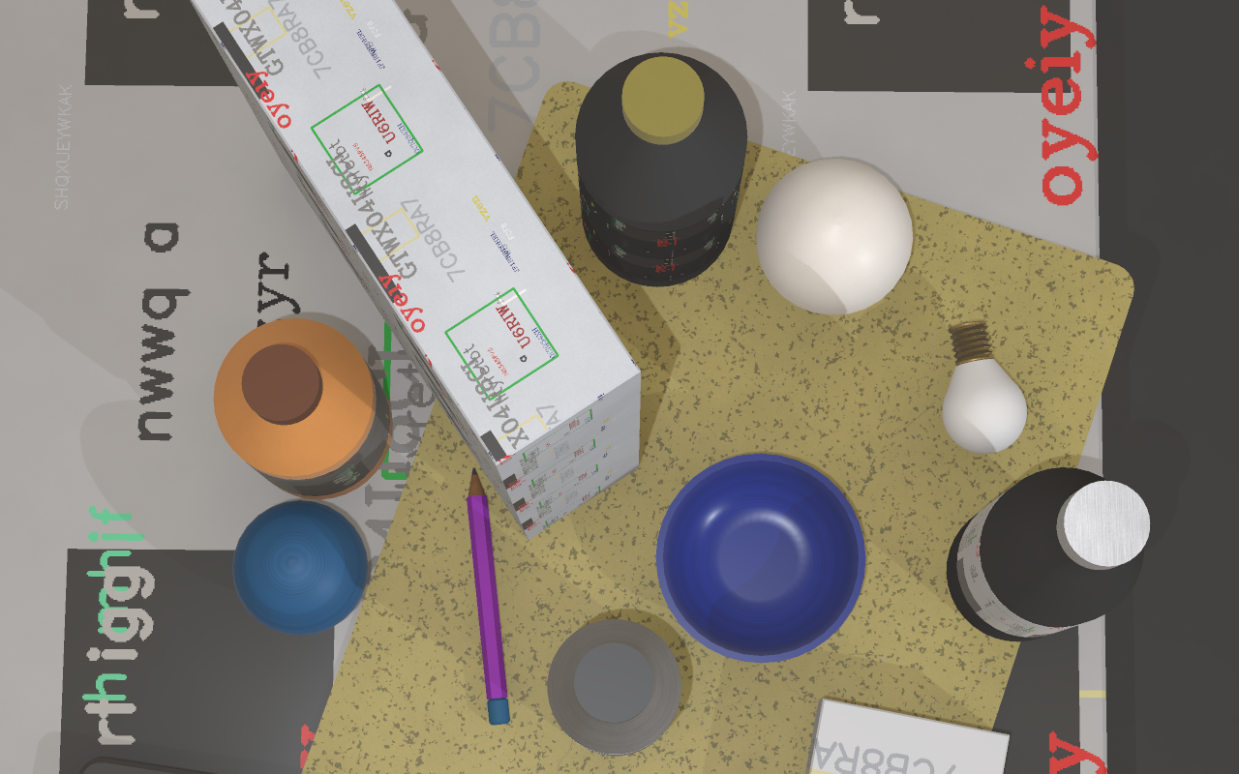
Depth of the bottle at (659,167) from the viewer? I'd estimate 104.2 centimeters.
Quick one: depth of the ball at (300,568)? I'd say 114.2 centimeters.
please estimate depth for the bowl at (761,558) I'd say 119.2 centimeters.
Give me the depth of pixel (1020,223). Around 121.8 centimeters.
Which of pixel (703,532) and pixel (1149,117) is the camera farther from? Pixel (1149,117), it's more distant.
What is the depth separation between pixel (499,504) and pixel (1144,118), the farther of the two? Estimated 83.9 centimeters.
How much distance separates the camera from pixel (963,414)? Its depth is about 117.2 centimeters.
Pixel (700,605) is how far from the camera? Somewhere near 118.4 centimeters.
